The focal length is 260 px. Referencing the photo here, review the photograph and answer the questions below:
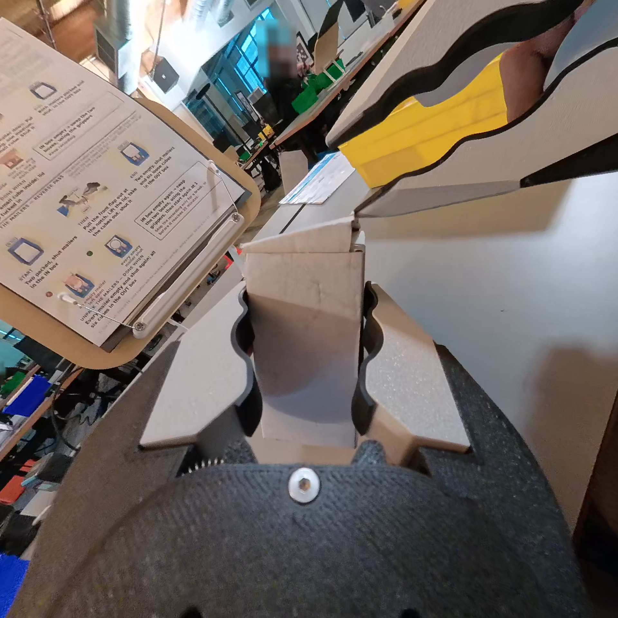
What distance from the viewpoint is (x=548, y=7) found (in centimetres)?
8.3

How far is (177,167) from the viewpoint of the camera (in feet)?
1.188

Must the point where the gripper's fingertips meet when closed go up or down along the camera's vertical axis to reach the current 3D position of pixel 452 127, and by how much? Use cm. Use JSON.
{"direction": "up", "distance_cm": 20.7}

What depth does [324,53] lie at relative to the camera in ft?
7.134

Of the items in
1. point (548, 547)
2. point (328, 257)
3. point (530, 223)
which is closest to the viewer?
point (548, 547)

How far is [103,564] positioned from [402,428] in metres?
0.061

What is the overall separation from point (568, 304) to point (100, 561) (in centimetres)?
25.8

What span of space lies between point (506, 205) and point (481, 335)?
0.156m

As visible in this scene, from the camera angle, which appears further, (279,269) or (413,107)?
(413,107)

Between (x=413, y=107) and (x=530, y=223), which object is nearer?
(x=530, y=223)

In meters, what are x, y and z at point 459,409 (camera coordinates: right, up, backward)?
(0.040, -0.027, -0.069)

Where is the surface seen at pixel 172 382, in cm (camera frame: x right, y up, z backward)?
(-4.0, -2.2, -7.6)

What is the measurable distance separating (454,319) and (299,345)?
6.58 inches

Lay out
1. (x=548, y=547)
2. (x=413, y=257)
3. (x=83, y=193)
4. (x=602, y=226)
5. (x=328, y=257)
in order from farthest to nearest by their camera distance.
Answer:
(x=83, y=193), (x=413, y=257), (x=602, y=226), (x=328, y=257), (x=548, y=547)

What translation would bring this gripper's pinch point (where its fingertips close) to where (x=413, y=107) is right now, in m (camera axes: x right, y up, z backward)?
(0.129, 0.234, -0.168)

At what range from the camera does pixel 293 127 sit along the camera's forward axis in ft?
7.666

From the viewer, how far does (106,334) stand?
12.26 inches

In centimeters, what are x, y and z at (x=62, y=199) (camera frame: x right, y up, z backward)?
(-30.5, 13.5, -32.1)

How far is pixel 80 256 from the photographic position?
31.6 centimetres

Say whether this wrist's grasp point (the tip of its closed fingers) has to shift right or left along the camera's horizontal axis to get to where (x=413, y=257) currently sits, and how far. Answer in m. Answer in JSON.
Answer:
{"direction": "right", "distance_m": 0.123}

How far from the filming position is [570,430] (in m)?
0.143

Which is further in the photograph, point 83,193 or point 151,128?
point 151,128

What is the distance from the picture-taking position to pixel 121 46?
349.5 cm

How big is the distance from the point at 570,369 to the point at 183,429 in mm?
213

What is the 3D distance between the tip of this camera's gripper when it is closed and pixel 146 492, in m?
0.117

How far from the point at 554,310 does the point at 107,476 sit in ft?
0.830

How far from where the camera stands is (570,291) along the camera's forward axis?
7.24 inches
